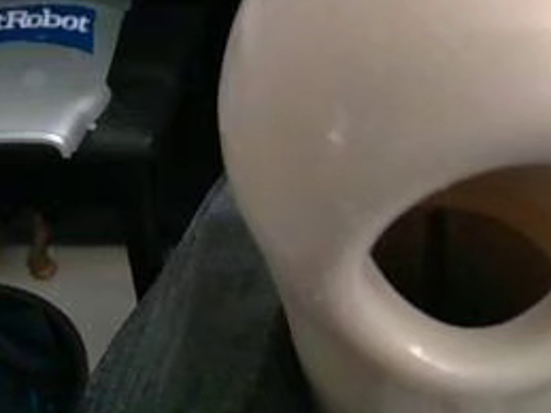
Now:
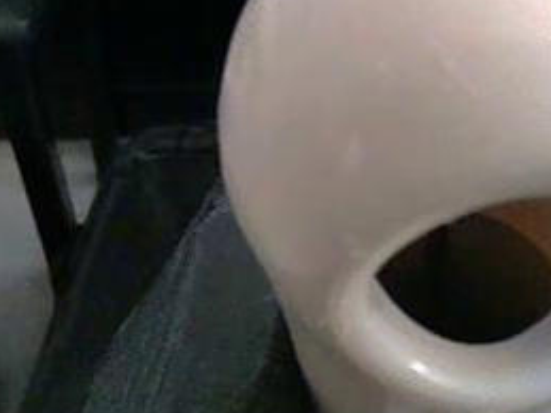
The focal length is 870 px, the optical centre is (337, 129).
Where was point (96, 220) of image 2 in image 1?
hidden
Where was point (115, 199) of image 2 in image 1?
hidden
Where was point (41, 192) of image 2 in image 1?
hidden
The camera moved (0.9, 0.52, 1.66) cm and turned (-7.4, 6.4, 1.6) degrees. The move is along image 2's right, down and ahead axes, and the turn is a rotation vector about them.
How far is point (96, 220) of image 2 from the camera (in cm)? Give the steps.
In image 1: hidden, so can't triangulate
Depth: about 86.1 cm
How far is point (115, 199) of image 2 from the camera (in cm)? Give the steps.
In image 1: hidden, so can't triangulate
Depth: about 87.9 cm
